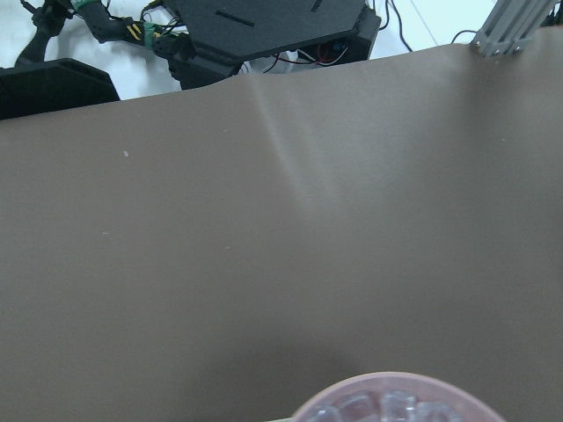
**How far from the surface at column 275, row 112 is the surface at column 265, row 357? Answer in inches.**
11.0 inches

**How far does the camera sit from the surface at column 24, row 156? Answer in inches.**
17.7 inches

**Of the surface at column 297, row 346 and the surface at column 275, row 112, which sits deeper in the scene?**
the surface at column 275, row 112

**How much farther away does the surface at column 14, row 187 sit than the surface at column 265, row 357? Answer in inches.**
2.2 inches

